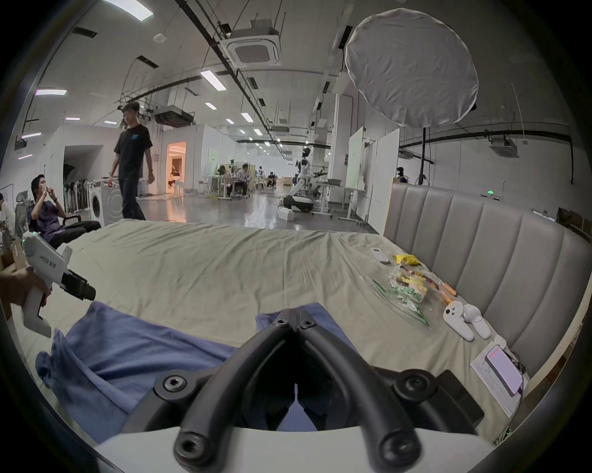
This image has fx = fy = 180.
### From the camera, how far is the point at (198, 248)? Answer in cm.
About 63.8cm.

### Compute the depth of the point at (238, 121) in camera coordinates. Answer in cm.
About 642.3cm.

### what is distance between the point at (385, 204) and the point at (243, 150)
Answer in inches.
About 256.1in.

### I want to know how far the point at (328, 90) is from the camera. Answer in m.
About 4.940m.

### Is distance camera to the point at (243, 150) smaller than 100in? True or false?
False.

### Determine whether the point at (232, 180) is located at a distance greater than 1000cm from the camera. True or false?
False.

